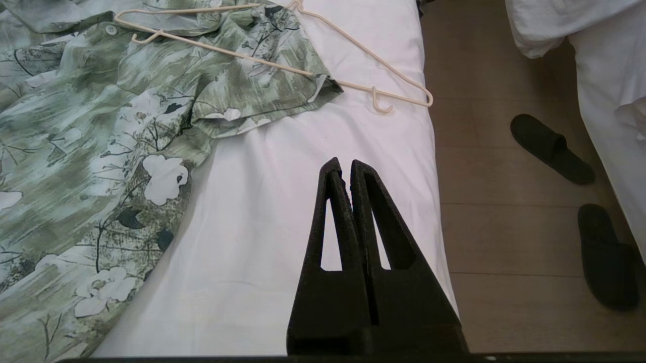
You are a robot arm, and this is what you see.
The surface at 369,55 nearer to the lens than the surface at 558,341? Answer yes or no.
yes
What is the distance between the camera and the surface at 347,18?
I'd say 420 millimetres.
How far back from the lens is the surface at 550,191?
Approximately 938 millimetres.
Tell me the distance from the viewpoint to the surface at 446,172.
It's 982 millimetres away.
